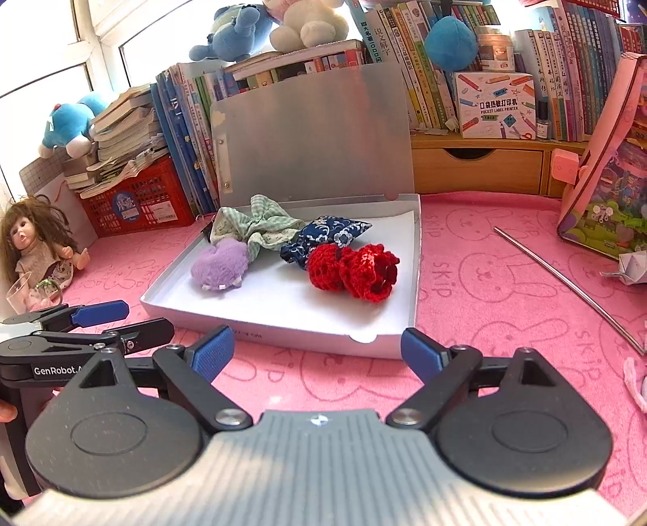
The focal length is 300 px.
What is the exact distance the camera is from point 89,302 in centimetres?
40.0

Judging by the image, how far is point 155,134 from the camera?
0.46 metres

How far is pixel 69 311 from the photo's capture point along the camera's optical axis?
0.20m

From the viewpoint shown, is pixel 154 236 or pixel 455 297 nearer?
pixel 455 297

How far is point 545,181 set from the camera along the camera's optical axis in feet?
1.12

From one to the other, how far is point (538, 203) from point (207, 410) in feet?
1.50

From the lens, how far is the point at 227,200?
19.07 inches

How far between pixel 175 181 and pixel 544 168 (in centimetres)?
62.4

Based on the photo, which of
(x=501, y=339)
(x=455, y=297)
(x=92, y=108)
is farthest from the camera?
(x=92, y=108)

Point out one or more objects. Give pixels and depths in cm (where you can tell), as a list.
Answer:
- red crate (137, 202): 55.7 cm
- purple plush (220, 263): 33.7 cm
- green checked cloth (259, 225): 37.2 cm
- pink toy house (607, 182)
- blue patterned pouch (323, 239)
- thin metal rod (567, 282): 23.1 cm

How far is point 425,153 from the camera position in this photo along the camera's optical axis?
15.47 inches

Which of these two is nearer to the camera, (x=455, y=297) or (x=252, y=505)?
(x=252, y=505)

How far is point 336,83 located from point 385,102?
0.246ft

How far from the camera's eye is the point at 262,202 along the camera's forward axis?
410mm

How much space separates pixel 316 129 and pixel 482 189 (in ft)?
0.85

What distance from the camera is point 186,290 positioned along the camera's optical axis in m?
0.36

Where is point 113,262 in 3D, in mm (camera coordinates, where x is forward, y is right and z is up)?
(498, -408, -11)

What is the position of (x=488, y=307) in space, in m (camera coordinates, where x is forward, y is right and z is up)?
(0.245, 0.156, -0.047)
